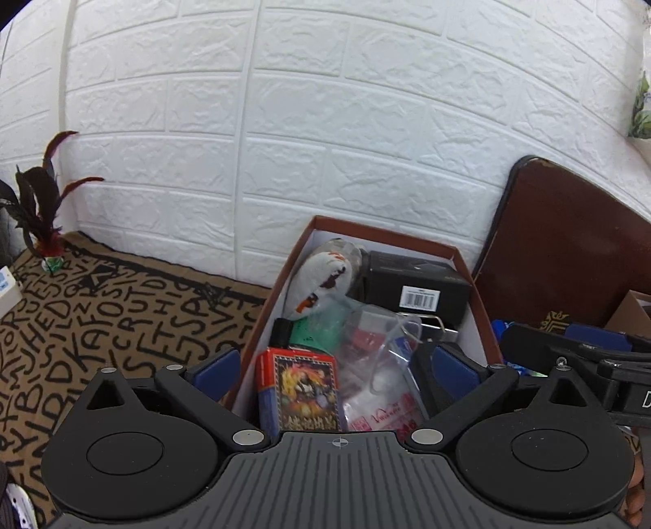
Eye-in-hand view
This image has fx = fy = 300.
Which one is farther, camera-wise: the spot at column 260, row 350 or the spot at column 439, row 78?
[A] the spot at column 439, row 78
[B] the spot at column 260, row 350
[A] the spot at column 439, row 78
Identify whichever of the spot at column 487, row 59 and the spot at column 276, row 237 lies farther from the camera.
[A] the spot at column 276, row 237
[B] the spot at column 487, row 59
[A] the spot at column 276, row 237
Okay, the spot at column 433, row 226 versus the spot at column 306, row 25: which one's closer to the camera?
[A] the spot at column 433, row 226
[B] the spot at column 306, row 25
[B] the spot at column 306, row 25
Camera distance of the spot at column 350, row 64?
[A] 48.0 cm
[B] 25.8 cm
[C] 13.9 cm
[B] 25.8 cm
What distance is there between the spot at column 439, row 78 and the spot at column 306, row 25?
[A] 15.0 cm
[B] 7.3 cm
[A] 15.0 cm
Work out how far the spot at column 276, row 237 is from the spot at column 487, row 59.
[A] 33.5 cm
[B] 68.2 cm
[A] 33.5 cm
